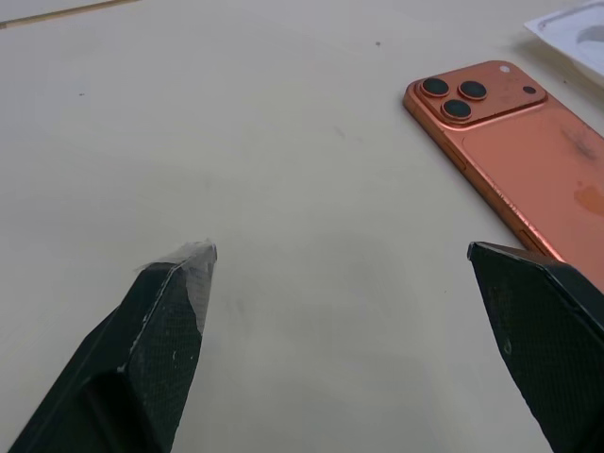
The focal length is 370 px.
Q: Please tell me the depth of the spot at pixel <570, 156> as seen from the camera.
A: Depth: 17.6cm.
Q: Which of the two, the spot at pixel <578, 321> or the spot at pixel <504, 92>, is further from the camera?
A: the spot at pixel <504, 92>
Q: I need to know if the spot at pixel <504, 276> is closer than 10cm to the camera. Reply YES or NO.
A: YES
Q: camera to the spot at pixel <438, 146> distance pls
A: I'd estimate 18.6cm.
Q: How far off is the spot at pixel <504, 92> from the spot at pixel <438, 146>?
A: About 5.0cm apart.
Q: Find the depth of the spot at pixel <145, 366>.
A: 6.0cm, roughly.
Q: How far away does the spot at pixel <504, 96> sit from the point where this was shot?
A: About 19.2cm from the camera.
